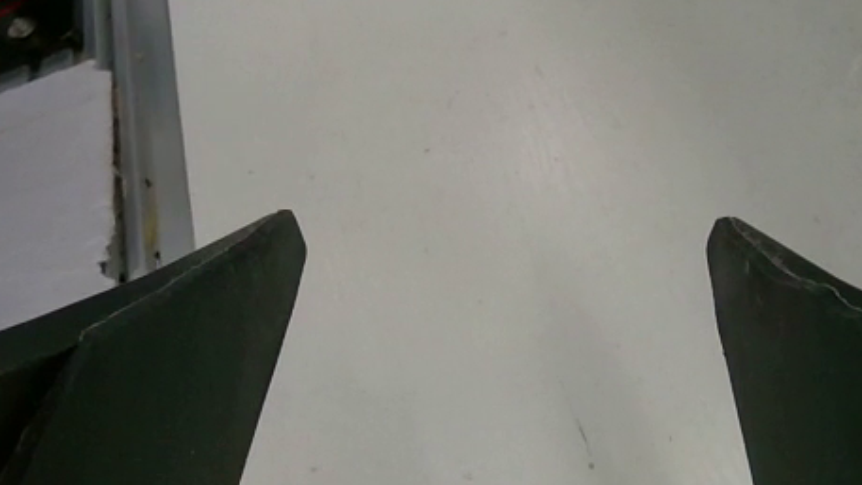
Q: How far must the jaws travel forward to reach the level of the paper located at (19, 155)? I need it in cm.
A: 19.8 centimeters forward.
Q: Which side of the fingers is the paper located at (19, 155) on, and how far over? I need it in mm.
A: Should be 310 millimeters left.
